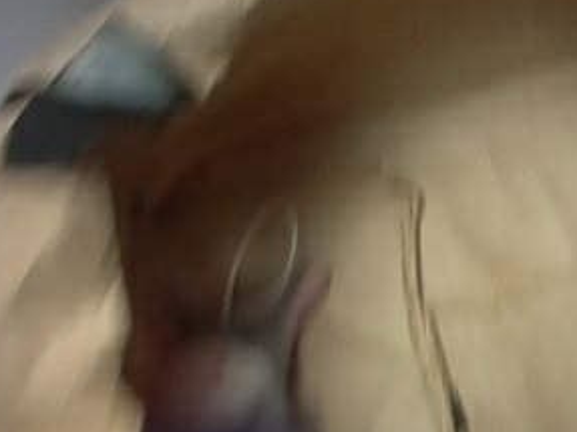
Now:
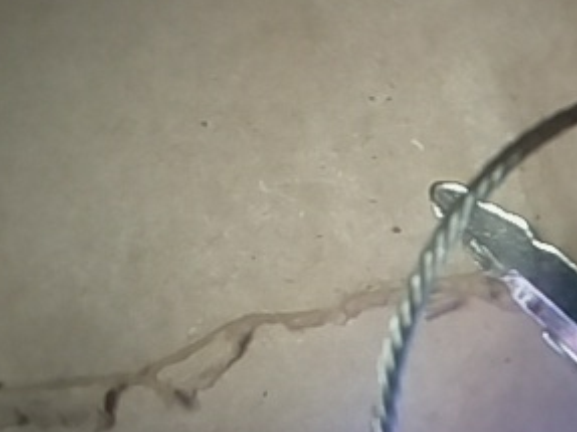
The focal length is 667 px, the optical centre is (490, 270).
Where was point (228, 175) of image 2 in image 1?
[529, 233]
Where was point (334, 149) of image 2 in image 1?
[562, 225]
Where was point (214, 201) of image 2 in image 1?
[525, 242]
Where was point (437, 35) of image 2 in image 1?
out of view
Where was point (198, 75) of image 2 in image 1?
[517, 201]
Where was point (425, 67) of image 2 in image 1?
out of view
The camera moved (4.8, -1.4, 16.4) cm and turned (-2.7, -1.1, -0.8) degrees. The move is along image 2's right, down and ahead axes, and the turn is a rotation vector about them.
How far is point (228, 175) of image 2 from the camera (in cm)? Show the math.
Match in image 1: (529, 233)
Lens distortion: small
Corrected for the turn = (529, 233) rotated by (2.7, 1.1, 0.8) degrees = (543, 202)
Shift in x = 543 - 228 = 315 px
Pixels from centre = 543 - 490 = 53 px
Depth = (focal length * move right - pixels from centre * move ahead) / shift = (667 * 4.8 - 53 * 16.4) / 315 = (3201.6 - 869.2) / 315 = 2332.4 / 315 = 7.4 cm
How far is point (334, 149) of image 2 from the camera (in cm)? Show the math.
Match in image 1: (562, 225)
Lens distortion: small
Corrected for the turn = (562, 225) rotated by (2.7, 1.1, 0.8) degrees = (576, 194)
Shift in x = 576 - 334 = 242 px
Pixels from centre = 576 - 490 = 86 px
Depth = (focal length * move right - pixels from centre * move ahead) / shift = (667 * 4.8 - 86 * 16.4) / 242 = (3201.6 - 1410.4) / 242 = 1791.2 / 242 = 7.4 cm
